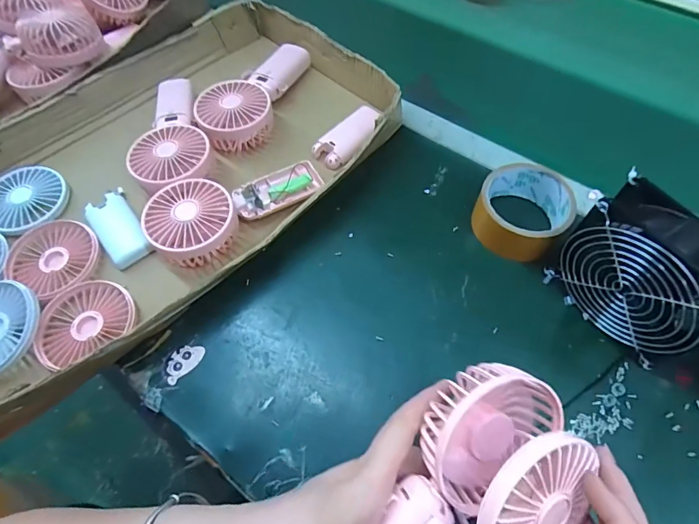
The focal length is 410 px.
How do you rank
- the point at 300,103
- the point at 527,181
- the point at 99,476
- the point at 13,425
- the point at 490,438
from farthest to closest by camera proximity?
1. the point at 99,476
2. the point at 300,103
3. the point at 527,181
4. the point at 13,425
5. the point at 490,438

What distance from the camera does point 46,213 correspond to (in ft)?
1.434

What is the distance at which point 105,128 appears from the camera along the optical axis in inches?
20.25

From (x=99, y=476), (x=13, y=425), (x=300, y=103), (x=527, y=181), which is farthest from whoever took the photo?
(x=99, y=476)

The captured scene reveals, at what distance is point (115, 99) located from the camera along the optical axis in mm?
518

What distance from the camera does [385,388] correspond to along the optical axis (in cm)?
35.6

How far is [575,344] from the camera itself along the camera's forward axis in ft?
1.209

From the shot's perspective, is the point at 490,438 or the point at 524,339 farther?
the point at 524,339

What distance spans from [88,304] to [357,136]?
1.084ft

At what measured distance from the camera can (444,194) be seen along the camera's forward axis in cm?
45.3

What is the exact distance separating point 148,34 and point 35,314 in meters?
0.401

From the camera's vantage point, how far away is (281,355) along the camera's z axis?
0.375m

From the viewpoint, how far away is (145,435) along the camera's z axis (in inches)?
38.43

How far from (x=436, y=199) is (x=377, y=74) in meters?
0.165

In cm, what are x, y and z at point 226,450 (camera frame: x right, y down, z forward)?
(-10.1, 15.4, 33.4)

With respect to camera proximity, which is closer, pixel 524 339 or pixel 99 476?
pixel 524 339

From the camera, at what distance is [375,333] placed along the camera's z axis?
0.379 metres

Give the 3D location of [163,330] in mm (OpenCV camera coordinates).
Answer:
(-176, 65, 385)

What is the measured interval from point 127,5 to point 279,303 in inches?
19.15

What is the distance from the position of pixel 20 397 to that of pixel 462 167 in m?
0.462

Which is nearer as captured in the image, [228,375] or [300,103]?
[228,375]

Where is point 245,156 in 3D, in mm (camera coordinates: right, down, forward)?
(-126, -128, 496)

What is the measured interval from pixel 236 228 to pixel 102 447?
93.1 centimetres
